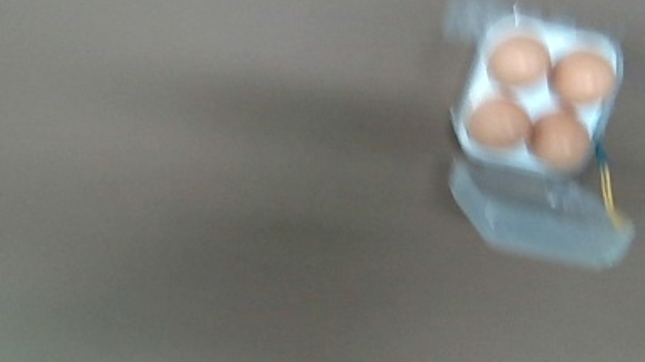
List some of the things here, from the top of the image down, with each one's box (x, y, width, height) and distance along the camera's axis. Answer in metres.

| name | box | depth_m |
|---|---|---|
| brown egg | [488, 32, 63, 54] | 0.443 |
| brown egg | [552, 51, 64, 53] | 0.440 |
| brown egg | [466, 98, 64, 52] | 0.451 |
| brown egg | [529, 111, 62, 61] | 0.453 |

